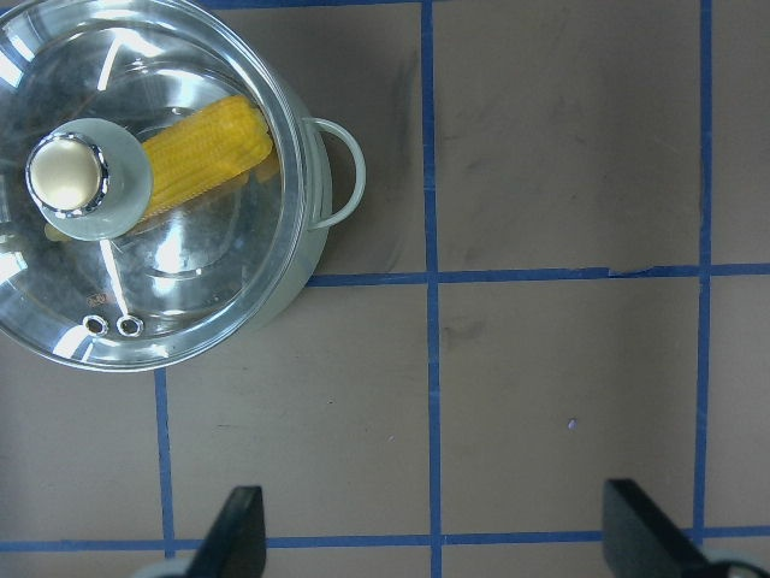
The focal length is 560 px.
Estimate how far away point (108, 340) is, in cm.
36.6
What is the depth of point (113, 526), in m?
0.508
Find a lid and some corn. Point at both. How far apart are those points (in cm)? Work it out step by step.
Lid: at (111, 288), depth ≈ 39.6 cm
Corn: at (223, 141), depth ≈ 38.6 cm
Gap across the image ≈ 13.2 cm
Depth gap = 39.6 − 38.6 = 1.0 cm
Straight-line distance = √(gap across the image² + depth gap²) = √(13.2² + 1.0²) = 13.2 cm
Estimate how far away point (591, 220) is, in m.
0.482
